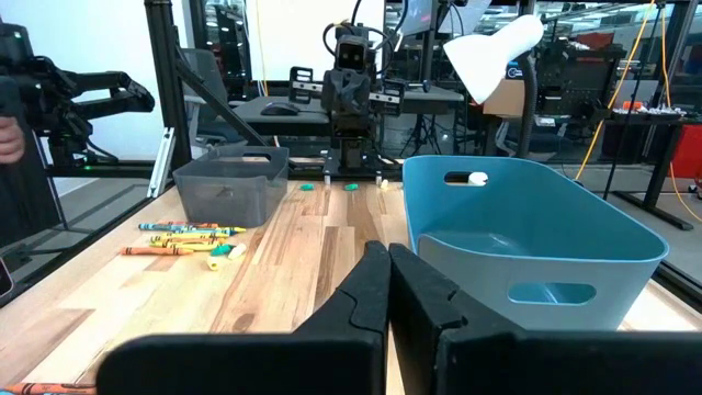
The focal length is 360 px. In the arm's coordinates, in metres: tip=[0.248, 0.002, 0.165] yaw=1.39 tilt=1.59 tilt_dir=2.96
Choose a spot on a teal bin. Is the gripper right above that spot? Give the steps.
Teal bin: pixel (550, 268)
Going straight down, the gripper lands: below the picture
Gap right in the picture ≈ 0.122 m
Gap up in the picture ≈ 0.115 m
Picture right, in the arm's axes = (cos(yaw), sin(yaw)) = (cos(1.39), sin(1.39)) = (0.180, 0.984)
Picture up, in the arm's axes = (-sin(yaw), cos(yaw)) = (-0.984, 0.180)
Move = gap right × picture right + gap up × picture up = 0.122 × (0.180, 0.984) + 0.115 × (-0.984, 0.180) = (-0.091, 0.141) m
Target = tip + move = (0.248, 0.002) + (-0.091, 0.141) = (0.157, 0.143) m
Distance to move = √((-0.091)² + 0.141²) = 0.168 m
Lined up (within 0.02 m)? 0.168 ≥ 0.02, so no
